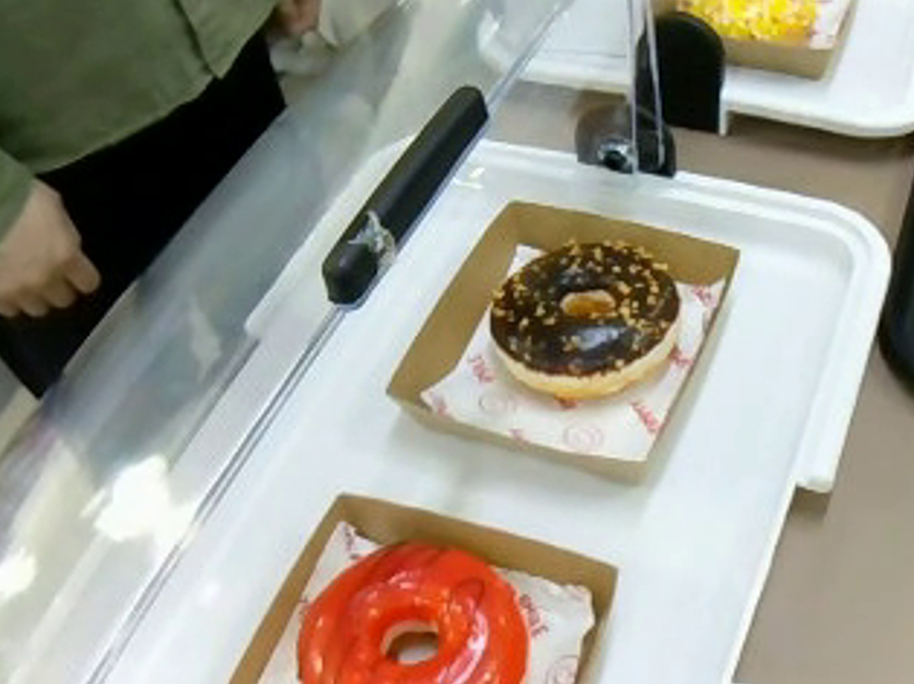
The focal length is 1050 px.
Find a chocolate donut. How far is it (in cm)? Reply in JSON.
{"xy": [587, 317], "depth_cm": 51.3}
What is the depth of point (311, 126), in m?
0.388
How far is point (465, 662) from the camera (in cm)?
38.7
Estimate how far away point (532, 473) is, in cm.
48.3
